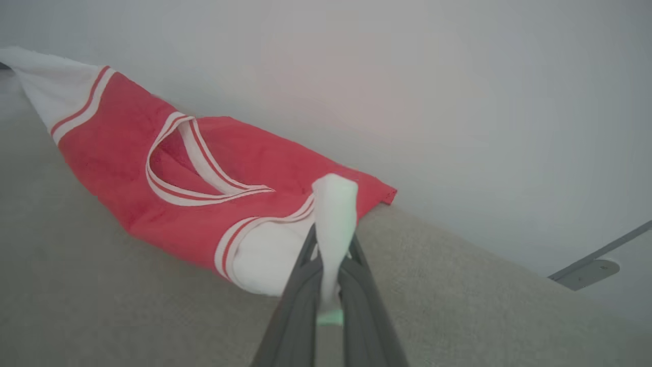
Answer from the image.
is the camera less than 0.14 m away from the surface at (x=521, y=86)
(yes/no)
No
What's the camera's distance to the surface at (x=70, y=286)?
0.226 m
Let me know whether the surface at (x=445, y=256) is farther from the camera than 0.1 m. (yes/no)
Yes
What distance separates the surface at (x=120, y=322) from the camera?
0.212 m
